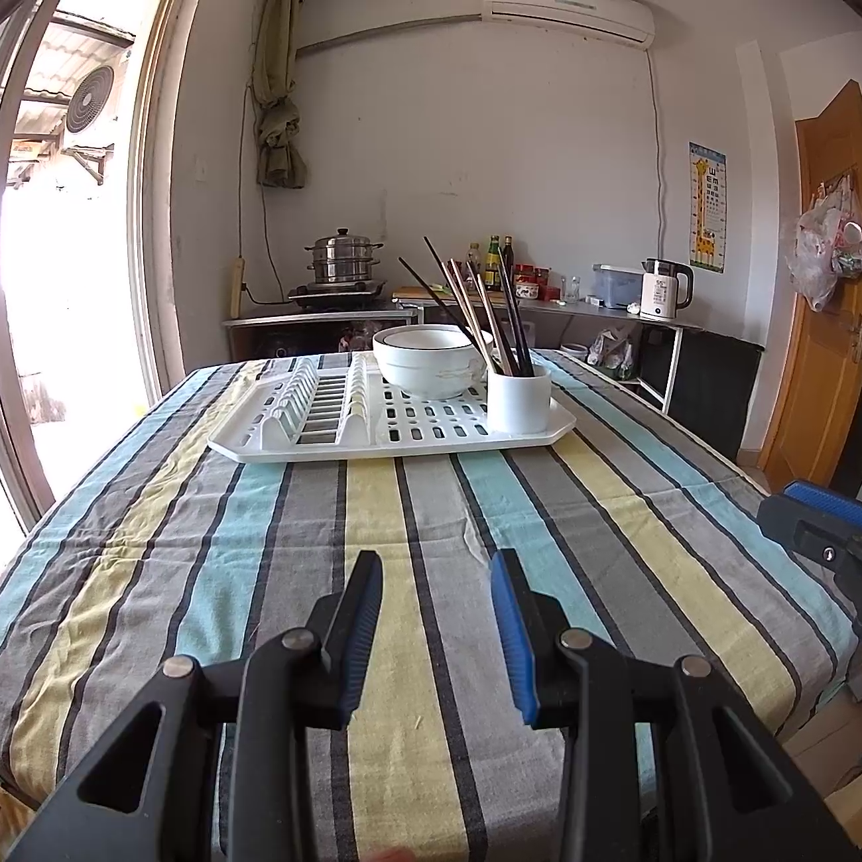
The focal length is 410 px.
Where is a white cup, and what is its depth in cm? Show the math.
Position in the image: (519, 402)
Edges: (487, 399), (550, 399)
Span in pixels = 550 − 487 = 63 px
Physical span ≈ 6.5 cm
Distance = focal length × physical span ÷ span in pixels = 410 × 6.5 ÷ 63 = 42.3 cm
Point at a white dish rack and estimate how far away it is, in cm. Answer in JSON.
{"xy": [309, 411], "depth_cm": 47.5}
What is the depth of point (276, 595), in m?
0.228
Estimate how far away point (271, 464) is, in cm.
37.1
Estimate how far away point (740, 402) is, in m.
1.663
